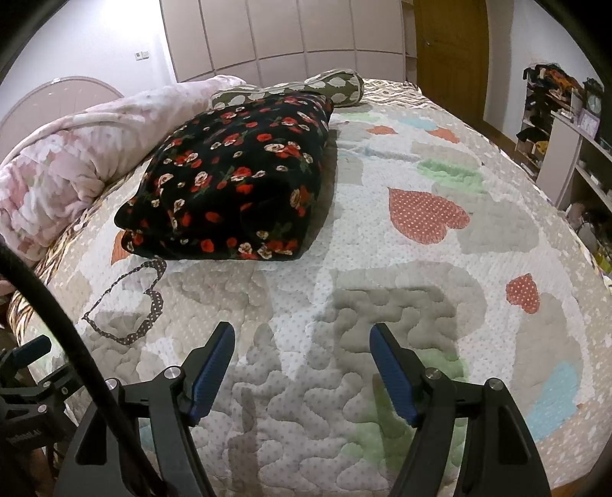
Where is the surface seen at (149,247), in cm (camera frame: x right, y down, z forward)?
(-16.1, -1.7, 21.0)

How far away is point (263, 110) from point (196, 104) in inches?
26.17

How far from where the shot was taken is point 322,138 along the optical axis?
8.95 inches

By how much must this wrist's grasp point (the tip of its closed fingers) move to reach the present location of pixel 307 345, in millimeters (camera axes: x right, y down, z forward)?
(2, 17, 16)

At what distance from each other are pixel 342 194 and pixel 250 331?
6.84 inches

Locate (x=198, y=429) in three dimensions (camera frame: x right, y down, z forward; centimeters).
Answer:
(-6.5, 10.4, 11.0)

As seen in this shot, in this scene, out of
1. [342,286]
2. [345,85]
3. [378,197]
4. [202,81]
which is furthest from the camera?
[202,81]

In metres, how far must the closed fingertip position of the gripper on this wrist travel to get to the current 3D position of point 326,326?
0.03

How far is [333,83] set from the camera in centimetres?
46.8

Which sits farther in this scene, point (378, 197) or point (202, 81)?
point (202, 81)

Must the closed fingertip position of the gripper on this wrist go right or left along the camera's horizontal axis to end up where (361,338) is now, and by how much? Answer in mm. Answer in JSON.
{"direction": "right", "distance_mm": 38}

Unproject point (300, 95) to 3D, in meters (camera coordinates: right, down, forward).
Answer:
(-0.002, -0.242, 0.277)

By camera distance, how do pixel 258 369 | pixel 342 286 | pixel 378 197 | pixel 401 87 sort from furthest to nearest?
pixel 401 87 → pixel 378 197 → pixel 342 286 → pixel 258 369

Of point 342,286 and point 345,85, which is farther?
point 345,85

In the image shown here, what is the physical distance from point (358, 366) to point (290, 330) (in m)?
0.05

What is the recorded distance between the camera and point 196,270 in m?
0.20

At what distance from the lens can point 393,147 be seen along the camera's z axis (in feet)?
1.06

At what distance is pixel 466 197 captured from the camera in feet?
0.74

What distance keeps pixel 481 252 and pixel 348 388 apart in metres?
0.17

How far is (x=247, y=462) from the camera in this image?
3.84 inches

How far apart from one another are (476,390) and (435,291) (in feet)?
0.35

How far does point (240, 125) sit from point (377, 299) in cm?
21.6

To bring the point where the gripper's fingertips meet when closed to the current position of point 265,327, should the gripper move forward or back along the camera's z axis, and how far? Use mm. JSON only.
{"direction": "forward", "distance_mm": 27}

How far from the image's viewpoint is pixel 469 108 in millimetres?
1862

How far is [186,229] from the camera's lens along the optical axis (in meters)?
0.18

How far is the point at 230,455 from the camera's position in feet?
0.33

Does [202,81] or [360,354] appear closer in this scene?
[360,354]
